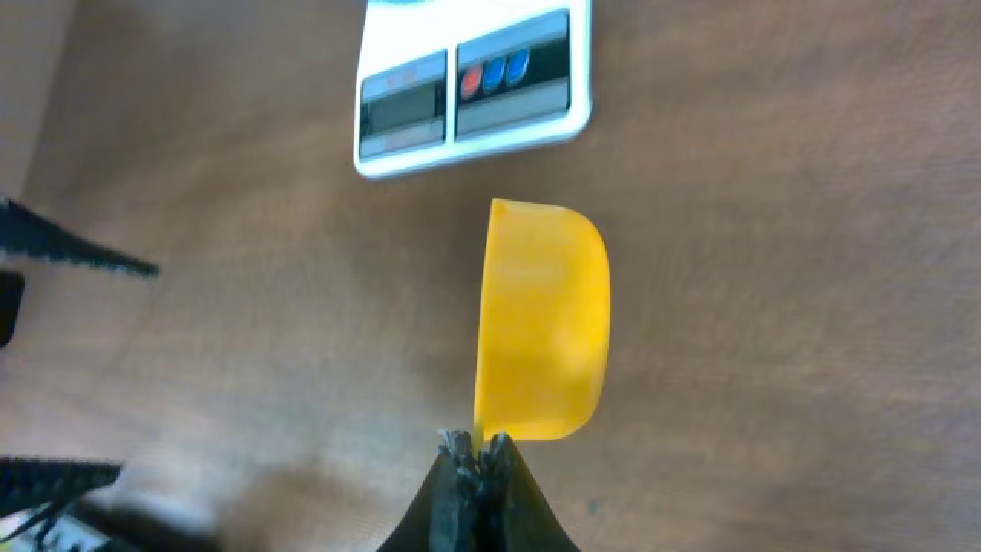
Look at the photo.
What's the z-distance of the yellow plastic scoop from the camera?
102 millimetres
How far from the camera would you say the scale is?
269 millimetres
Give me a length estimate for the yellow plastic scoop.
51 millimetres
